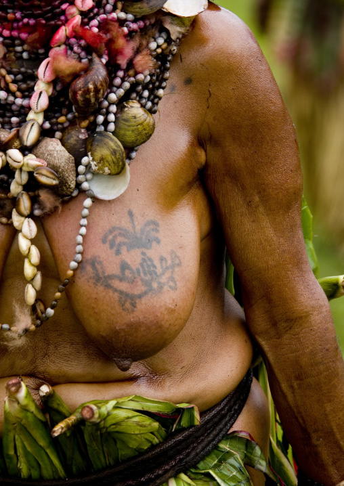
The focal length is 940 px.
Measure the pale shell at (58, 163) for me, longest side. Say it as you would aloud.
six centimetres
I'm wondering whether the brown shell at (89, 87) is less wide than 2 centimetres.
no
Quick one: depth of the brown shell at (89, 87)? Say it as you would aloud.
ninety centimetres
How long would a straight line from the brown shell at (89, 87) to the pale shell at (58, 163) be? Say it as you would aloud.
eight centimetres
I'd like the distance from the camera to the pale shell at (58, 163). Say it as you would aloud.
ninety-two centimetres
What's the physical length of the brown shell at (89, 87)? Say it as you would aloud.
six centimetres
